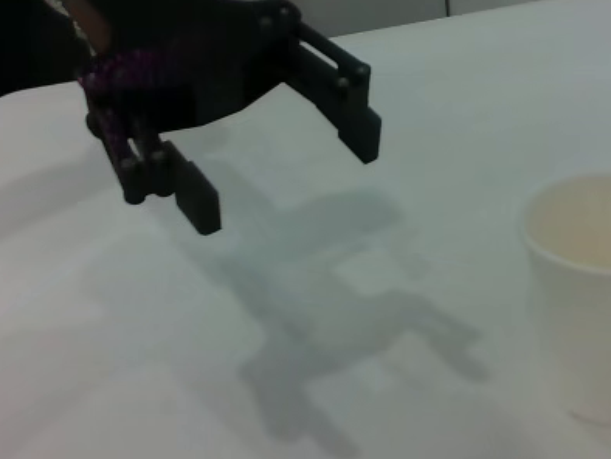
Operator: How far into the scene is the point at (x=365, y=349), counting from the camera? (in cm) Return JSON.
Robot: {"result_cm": 43}
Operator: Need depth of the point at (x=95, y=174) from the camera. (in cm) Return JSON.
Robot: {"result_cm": 62}
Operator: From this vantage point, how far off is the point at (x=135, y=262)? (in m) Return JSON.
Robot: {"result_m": 0.52}
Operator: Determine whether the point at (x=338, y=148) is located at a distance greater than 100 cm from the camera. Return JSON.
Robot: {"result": false}
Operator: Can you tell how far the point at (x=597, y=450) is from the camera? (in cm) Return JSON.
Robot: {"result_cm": 36}
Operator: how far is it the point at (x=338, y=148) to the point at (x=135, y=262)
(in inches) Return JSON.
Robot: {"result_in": 6}
